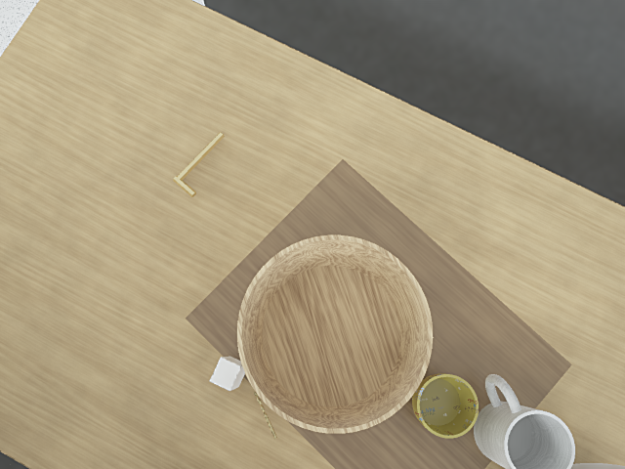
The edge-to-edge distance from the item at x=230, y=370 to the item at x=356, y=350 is 0.8 cm.
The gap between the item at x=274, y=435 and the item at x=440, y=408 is 15.5 cm.
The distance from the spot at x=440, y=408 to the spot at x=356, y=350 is 11.4 cm.
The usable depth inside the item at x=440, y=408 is 5.1 cm.
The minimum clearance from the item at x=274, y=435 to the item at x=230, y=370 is 1.8 cm.
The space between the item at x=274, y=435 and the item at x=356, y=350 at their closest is 2.3 cm.
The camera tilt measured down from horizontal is 78°.
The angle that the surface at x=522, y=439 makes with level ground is 0°.
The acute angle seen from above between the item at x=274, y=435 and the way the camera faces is 26°.
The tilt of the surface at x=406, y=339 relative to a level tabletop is 81°.
